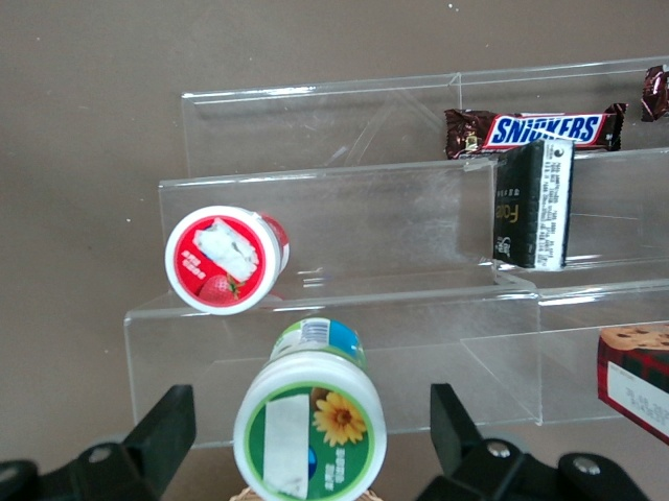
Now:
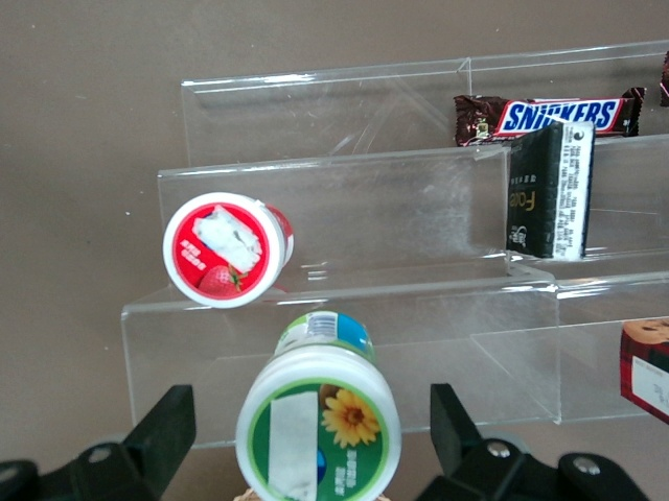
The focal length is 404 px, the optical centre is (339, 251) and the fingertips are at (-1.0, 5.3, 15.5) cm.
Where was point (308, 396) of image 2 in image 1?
[300, 398]
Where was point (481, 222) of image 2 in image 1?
[470, 232]
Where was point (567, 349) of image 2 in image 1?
[549, 353]
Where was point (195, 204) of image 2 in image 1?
[196, 216]
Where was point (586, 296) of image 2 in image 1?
[567, 304]
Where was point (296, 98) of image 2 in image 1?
[292, 110]
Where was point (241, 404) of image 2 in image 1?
[239, 406]
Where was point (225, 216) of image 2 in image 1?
[224, 228]
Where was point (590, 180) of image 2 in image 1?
[569, 194]
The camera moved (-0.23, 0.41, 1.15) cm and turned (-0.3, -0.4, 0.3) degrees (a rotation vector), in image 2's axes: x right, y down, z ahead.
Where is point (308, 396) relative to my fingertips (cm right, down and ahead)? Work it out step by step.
In image 1: (300, 398)
Lens distortion: small
Corrected for the turn = (300, 398) rotated by (0.3, 0.4, -0.3) degrees = (304, 396)
Parallax in x = 304 - 308 = -4 px, too small to triangulate
Estimated depth ≈ 12.7 cm
Right of the camera = (x - centre x) · depth / focal length = (308 - 339) · 12.7 / 404 = -1.0 cm
Down from the camera = (y - centre y) · depth / focal length = (396 - 251) · 12.7 / 404 = 4.6 cm
From the fingertips = (right, down, depth) - fingertips = (-1.0, 4.6, 12.7) - (-1.0, 5.3, 15.5) = (0.0, -0.7, -2.8) cm
Between the fingers? maybe
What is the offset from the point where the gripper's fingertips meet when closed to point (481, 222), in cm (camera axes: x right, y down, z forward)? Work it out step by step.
In image 1: (470, 232)
Lens distortion: small
Corrected for the turn = (470, 232) rotated by (0.3, 0.4, -0.3) degrees = (473, 229)
Parallax in x = 473 - 481 = -8 px, too small to triangulate
Estimated depth ≈ 27.6 cm
Right of the camera = (x - centre x) · depth / focal length = (481 - 339) · 27.6 / 404 = 9.7 cm
Down from the camera = (y - centre y) · depth / focal length = (222 - 251) · 27.6 / 404 = -2.0 cm
From the fingertips = (right, down, depth) - fingertips = (9.7, -2.0, 27.6) - (-1.0, 5.3, 15.5) = (10.7, -7.3, 12.1) cm
Between the fingers? no
